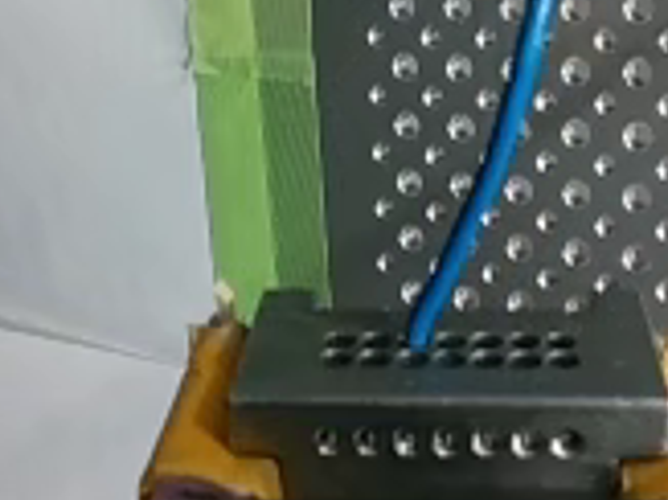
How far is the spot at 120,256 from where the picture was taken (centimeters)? ~50 centimetres
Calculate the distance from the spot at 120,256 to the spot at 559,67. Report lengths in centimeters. ~20 centimetres
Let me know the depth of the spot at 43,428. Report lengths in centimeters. ~55 centimetres
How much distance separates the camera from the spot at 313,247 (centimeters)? ~45 centimetres
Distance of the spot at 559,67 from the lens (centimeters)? ~38 centimetres
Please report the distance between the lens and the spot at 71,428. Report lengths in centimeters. ~54 centimetres
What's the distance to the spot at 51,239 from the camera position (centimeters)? ~51 centimetres
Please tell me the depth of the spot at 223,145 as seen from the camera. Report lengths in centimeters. ~46 centimetres
